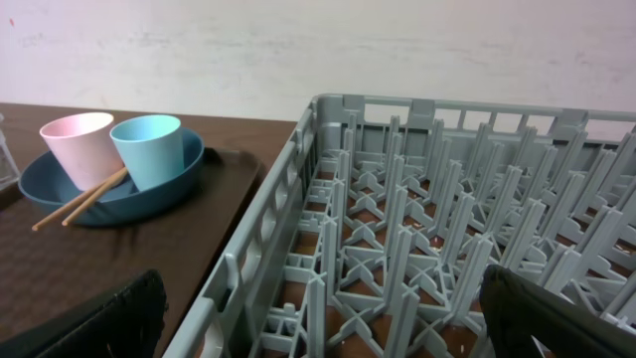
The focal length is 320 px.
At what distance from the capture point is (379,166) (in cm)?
46.5

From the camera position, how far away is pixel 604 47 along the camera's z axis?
487mm

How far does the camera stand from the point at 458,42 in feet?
1.690

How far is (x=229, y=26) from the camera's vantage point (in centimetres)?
55.7

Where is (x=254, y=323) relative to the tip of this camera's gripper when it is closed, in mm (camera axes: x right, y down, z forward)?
(-42, 68, 130)

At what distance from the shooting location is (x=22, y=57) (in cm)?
64.9

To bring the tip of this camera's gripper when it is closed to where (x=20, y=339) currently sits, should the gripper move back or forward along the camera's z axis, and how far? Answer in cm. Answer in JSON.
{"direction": "back", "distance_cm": 3.7}

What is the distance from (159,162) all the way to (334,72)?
1.105 ft

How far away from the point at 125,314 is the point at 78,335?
0.015 metres

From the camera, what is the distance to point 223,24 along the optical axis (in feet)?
1.829

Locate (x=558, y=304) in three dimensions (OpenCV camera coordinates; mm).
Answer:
(51, 27, 67)

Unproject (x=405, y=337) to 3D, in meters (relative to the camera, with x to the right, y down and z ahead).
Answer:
(0.056, 0.099, 0.198)

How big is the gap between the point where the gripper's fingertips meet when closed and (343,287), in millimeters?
201

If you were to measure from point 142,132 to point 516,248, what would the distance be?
0.424 meters

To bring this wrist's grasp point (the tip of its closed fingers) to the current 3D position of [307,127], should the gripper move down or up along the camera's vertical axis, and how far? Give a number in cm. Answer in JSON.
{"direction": "up", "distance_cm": 9.5}

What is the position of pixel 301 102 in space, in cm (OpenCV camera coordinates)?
(-2.5, -14.0, 60.6)

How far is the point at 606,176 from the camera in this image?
39.0 cm

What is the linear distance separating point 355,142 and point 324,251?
0.247m

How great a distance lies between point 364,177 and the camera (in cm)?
43.1

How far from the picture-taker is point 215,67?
597mm

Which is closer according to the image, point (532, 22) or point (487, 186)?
point (487, 186)

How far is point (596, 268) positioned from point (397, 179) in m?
0.192

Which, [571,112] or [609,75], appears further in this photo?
[609,75]

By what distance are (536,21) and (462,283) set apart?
45.7 centimetres

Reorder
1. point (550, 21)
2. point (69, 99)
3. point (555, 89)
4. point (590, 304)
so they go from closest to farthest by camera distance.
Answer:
1. point (590, 304)
2. point (550, 21)
3. point (555, 89)
4. point (69, 99)

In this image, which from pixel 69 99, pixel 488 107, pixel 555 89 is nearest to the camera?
pixel 488 107

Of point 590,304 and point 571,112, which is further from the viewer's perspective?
point 571,112
